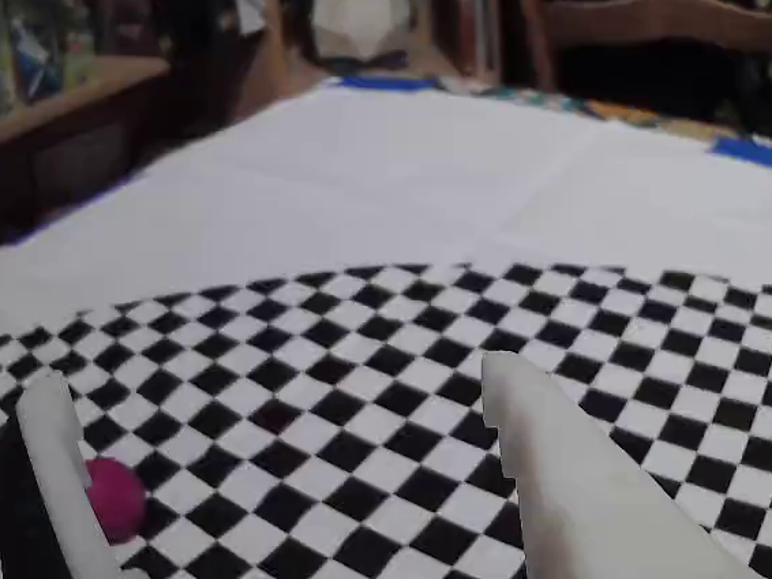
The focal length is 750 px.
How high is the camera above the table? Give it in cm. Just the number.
22.1
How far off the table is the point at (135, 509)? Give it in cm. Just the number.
1.9
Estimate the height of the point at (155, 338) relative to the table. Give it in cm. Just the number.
0.0
